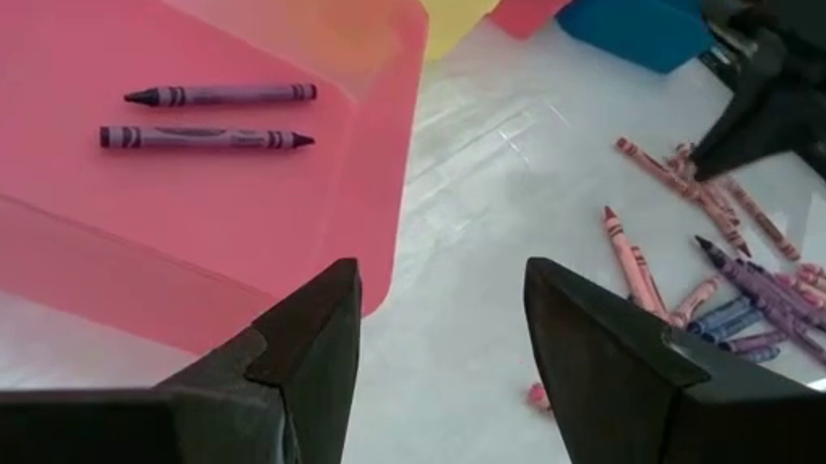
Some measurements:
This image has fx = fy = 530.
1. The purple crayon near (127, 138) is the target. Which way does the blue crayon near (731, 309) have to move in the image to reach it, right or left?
left
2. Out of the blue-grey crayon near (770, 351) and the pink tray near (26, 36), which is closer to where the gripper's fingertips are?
pink tray
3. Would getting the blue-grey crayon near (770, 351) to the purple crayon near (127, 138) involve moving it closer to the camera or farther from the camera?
closer
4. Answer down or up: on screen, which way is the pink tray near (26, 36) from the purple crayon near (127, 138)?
up
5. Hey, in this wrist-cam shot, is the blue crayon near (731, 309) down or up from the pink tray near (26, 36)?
down
